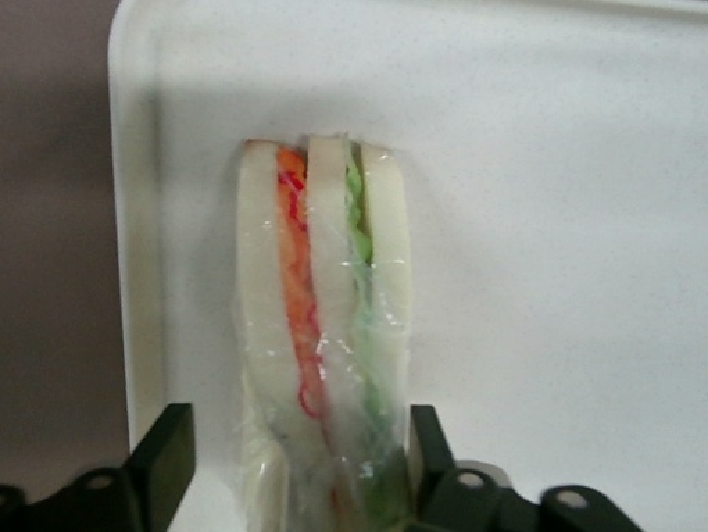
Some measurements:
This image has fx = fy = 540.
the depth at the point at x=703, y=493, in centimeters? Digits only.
23.7

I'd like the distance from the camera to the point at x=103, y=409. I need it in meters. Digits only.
0.218

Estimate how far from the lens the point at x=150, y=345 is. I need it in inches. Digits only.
8.0

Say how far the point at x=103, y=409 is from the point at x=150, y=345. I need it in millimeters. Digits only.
41

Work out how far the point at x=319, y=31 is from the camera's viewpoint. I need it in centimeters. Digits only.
16.3

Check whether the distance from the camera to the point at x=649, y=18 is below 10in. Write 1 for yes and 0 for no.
1

